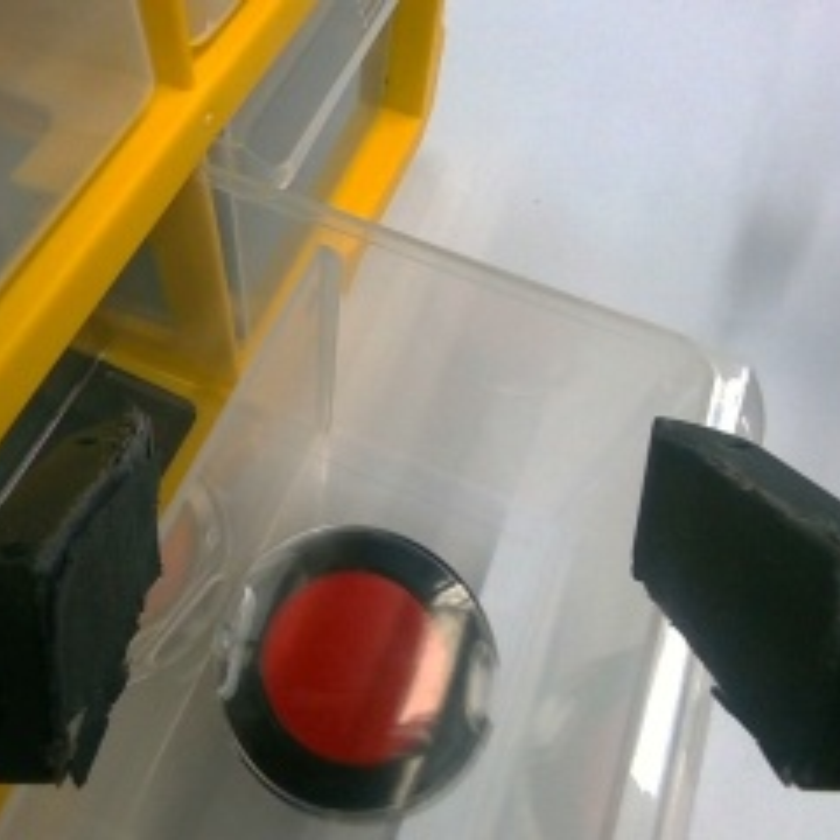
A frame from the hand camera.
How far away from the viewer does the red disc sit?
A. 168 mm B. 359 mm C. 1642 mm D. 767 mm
A
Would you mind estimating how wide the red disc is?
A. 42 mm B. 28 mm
A
